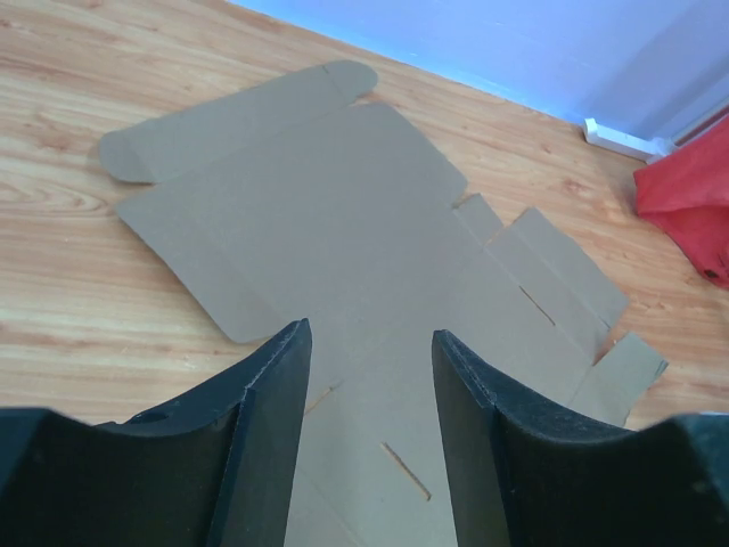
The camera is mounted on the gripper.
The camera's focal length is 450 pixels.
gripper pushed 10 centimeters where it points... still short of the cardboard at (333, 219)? Yes
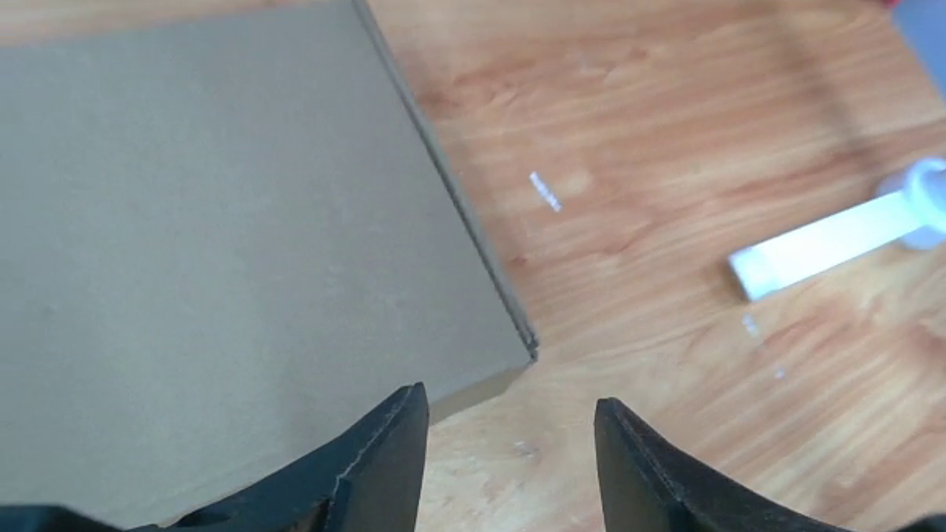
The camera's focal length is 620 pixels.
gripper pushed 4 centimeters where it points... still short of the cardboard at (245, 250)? Yes
